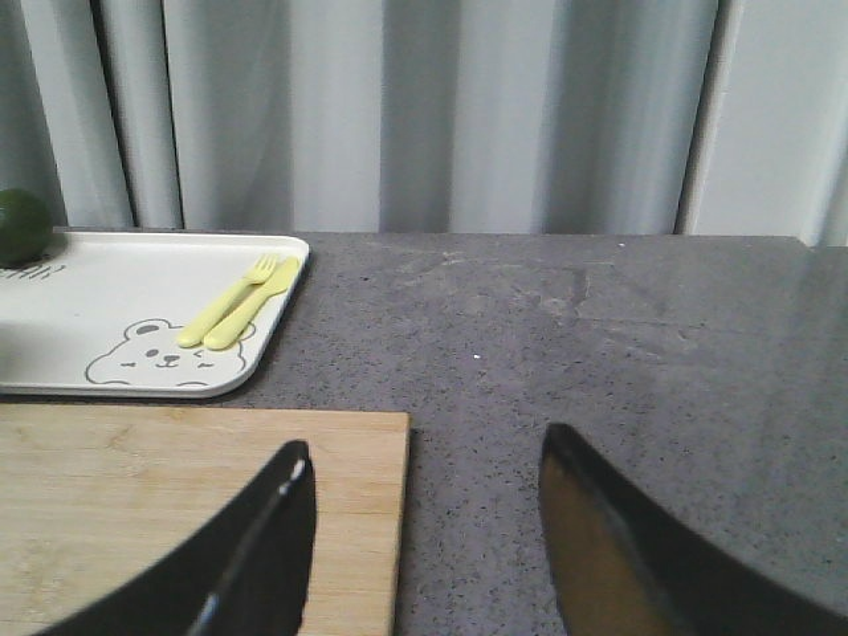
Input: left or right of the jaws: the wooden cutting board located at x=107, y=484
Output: left
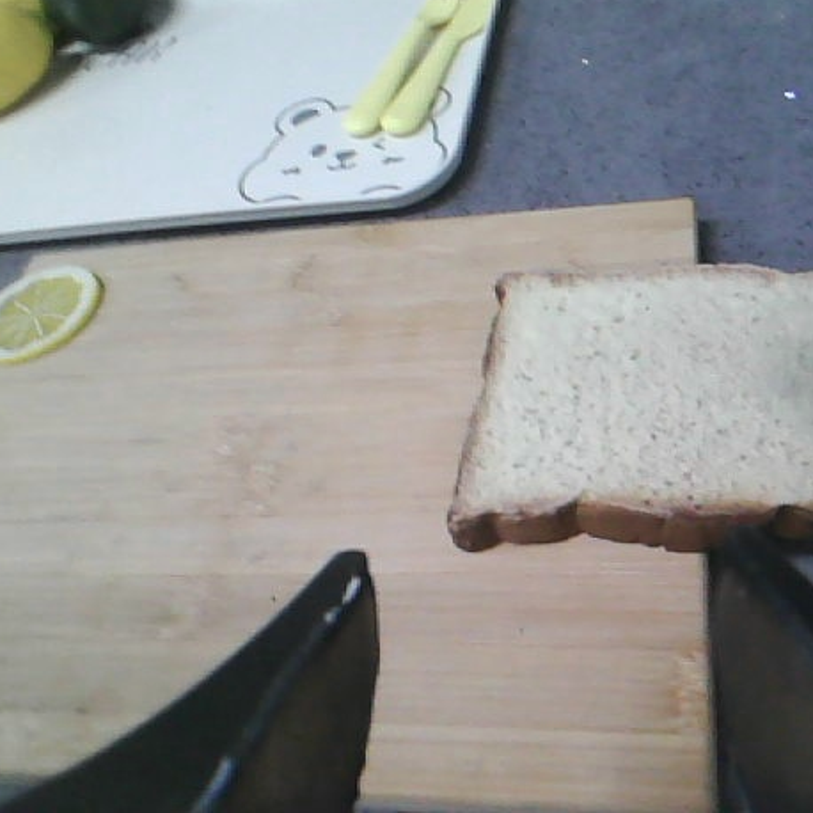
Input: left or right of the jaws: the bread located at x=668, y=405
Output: right
